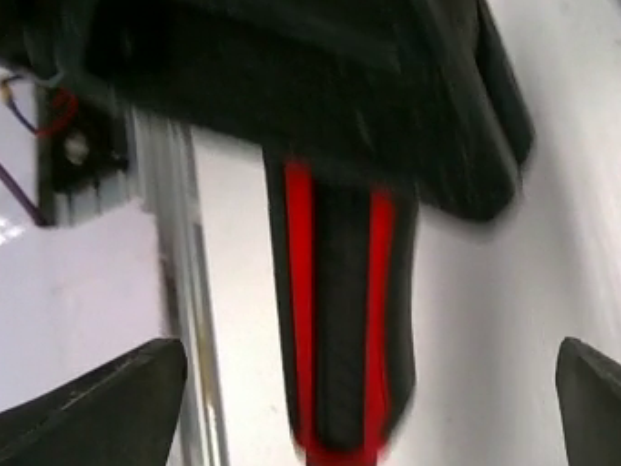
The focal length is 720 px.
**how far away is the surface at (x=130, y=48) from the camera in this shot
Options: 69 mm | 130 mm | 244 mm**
130 mm

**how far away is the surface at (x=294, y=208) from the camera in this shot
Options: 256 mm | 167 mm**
167 mm

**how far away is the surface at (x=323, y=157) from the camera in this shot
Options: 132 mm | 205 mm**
132 mm

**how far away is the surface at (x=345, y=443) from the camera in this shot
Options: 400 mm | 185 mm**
185 mm

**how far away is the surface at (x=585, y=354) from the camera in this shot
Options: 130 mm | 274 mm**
130 mm

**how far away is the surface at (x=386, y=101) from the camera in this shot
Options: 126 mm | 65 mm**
126 mm

